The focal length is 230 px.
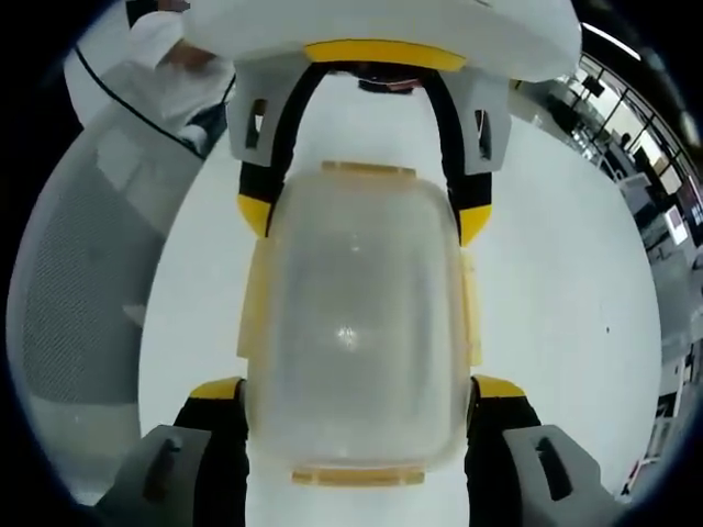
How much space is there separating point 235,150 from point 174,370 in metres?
0.190

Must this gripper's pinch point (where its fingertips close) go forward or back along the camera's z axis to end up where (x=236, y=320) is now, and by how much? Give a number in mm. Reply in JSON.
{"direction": "forward", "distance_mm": 43}

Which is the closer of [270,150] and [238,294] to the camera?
[270,150]

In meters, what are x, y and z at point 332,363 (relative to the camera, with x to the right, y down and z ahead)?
(-0.011, 0.045, 0.106)

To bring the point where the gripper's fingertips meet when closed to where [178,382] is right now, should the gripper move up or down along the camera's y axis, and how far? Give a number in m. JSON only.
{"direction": "down", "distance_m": 0.044}

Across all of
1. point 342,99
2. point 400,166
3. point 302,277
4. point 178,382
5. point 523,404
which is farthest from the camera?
point 342,99

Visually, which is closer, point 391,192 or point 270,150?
point 270,150

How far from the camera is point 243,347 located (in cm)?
11.8

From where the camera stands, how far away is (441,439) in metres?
0.097

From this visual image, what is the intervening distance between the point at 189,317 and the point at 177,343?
28 mm

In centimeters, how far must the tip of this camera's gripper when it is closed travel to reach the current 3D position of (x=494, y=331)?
12.7

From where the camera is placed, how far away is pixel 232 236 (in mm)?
198

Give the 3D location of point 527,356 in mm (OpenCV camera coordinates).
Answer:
(169, 84, 171)

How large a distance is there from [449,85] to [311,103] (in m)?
0.321

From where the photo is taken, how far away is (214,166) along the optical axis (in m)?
0.234

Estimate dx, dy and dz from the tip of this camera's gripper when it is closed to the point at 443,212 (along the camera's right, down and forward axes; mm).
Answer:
(48, -95, 19)

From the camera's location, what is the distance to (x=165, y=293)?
172 mm

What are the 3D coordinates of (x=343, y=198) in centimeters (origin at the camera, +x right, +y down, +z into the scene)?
(-0.8, -4.7, 14.4)

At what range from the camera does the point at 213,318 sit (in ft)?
0.555

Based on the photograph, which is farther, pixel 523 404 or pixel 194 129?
pixel 194 129

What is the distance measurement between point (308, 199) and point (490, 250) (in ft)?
0.607

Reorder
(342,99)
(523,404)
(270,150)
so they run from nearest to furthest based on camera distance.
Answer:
(523,404), (270,150), (342,99)

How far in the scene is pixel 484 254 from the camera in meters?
0.209

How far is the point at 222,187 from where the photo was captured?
8.69 inches

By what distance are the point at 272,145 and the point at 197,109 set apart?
25.42 inches

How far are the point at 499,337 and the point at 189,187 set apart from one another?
0.384 metres

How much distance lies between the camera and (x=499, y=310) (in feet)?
0.616
